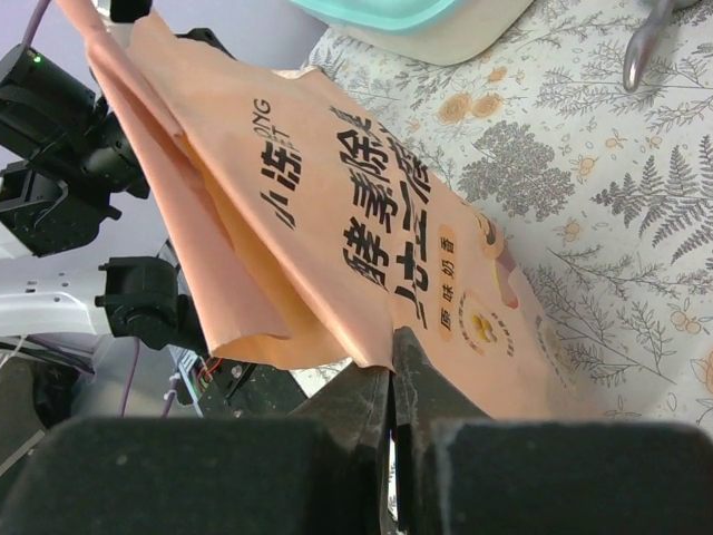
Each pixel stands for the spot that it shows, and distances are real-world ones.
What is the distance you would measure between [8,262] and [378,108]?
44.4cm

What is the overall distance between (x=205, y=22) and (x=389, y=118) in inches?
14.12

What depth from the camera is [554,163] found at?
0.407 metres

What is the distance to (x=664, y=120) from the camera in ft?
1.165

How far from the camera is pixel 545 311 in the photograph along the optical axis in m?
0.361

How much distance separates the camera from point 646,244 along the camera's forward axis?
329 mm

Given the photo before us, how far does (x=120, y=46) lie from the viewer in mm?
140

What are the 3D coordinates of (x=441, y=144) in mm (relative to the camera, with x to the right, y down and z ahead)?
(91, -131, 508)

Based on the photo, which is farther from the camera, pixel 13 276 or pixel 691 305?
pixel 13 276

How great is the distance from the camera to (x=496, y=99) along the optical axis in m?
0.482

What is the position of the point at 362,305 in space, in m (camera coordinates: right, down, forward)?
(0.002, 0.010, 0.122)

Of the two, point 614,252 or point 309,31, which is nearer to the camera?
point 614,252

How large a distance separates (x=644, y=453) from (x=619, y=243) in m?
0.360

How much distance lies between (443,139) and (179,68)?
1.315ft

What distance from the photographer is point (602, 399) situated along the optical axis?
311 mm

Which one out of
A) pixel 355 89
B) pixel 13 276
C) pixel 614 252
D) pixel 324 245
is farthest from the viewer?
pixel 355 89

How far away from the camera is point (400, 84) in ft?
1.966

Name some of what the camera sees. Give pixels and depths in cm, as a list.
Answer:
- pink-orange printed bag [365,245]: 14.0 cm
